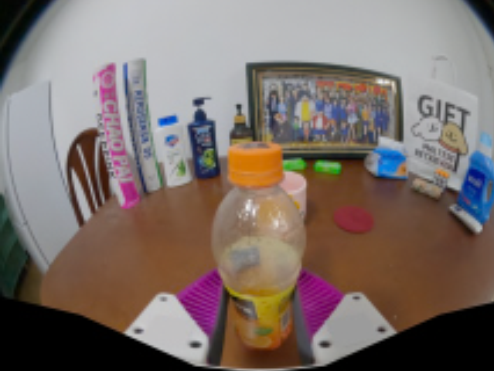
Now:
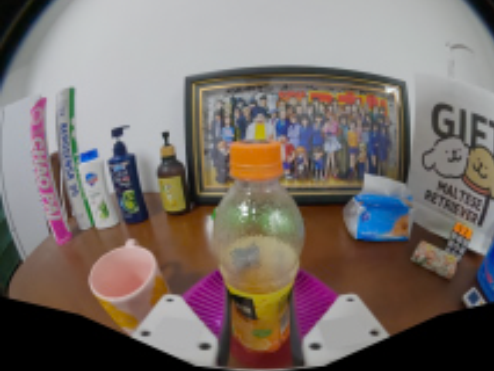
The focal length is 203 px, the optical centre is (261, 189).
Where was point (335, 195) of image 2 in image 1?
[355, 153]
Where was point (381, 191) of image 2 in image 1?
[389, 146]
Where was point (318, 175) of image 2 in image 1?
[344, 139]
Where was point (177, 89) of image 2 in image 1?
[231, 71]
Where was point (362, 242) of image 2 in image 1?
[380, 178]
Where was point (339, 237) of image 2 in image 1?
[365, 176]
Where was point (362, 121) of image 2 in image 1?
[371, 103]
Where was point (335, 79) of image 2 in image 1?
[353, 74]
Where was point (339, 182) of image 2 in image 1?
[357, 144]
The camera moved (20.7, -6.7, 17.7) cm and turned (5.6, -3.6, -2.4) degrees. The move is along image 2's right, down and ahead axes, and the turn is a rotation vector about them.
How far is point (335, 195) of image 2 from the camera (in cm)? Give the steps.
Match in image 1: (355, 153)
Lens distortion: too large to triangulate
Depth ≈ 49.6 cm
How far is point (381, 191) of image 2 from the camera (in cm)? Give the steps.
Match in image 1: (389, 146)
Lens distortion: too large to triangulate
Depth ≈ 34.2 cm
